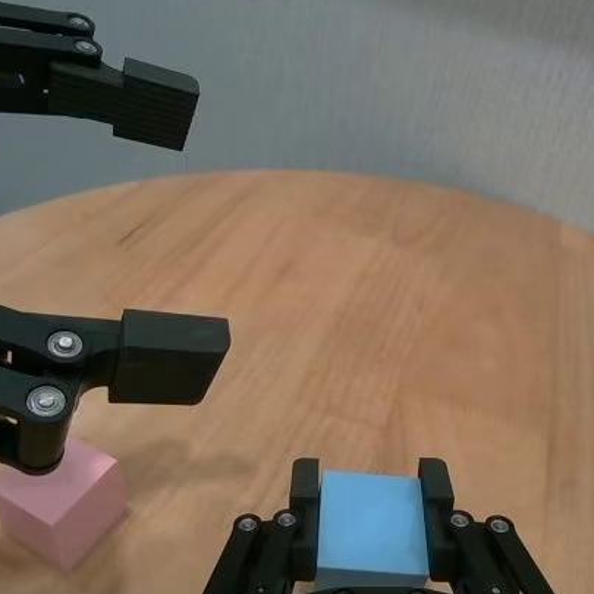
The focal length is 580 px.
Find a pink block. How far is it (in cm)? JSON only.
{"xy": [57, 512], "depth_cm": 18.5}
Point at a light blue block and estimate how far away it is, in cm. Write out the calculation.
Location: (370, 541)
Edge pixels: (320, 530), (424, 530)
Size in the image = 424 - 320 = 104 px
True size ≈ 2.6 cm
Distance from the camera = focal length · true size / size in the image = 580 · 2.6 / 104 = 14.5 cm
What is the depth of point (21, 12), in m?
0.13
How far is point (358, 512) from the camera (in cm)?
14.8
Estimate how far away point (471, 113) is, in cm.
46.1
